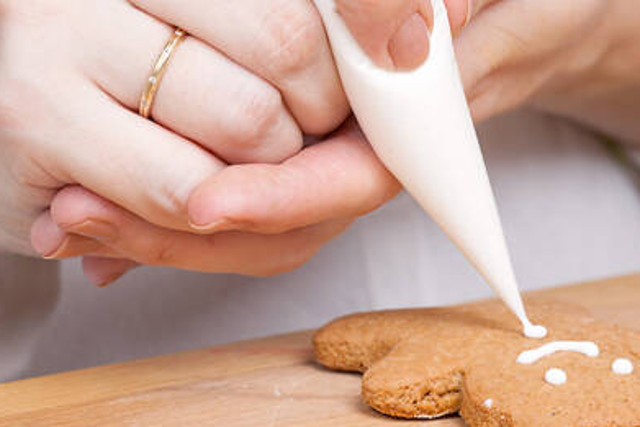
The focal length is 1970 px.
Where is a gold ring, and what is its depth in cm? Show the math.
Position in the image: (159, 72)
Endpoints: (141, 116), (179, 28)
Apparent span = sqrt((179 - 141)^2 + (116 - 28)^2) = 96 px
Actual span ≈ 2.1 cm
Distance from the camera = focal length * actual span / apparent span = 1970 * 2.1 / 96 = 43.1 cm
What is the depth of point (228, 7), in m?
0.421
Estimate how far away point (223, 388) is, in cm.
46.3
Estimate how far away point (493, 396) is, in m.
0.428
